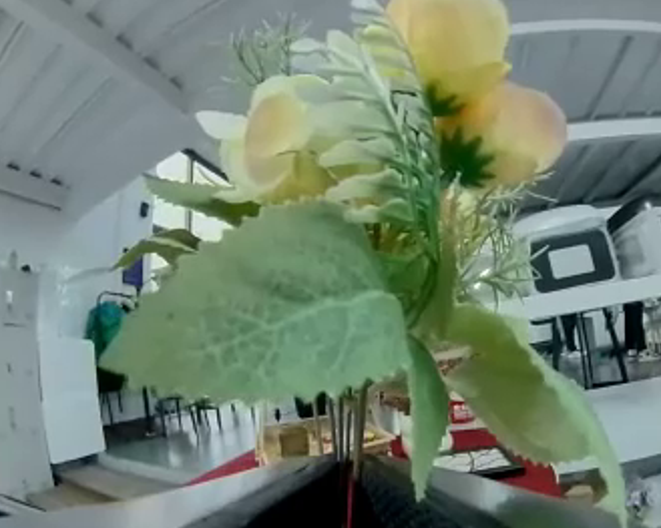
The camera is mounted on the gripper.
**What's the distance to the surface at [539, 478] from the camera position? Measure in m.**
Approximately 0.28 m.

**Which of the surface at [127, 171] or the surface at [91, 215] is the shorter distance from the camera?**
The surface at [127, 171], it seems.

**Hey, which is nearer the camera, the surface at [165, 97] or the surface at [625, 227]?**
The closer one is the surface at [625, 227].

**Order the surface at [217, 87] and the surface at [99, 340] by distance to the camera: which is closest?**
That would be the surface at [217, 87].

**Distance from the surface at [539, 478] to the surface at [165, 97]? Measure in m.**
2.49 m

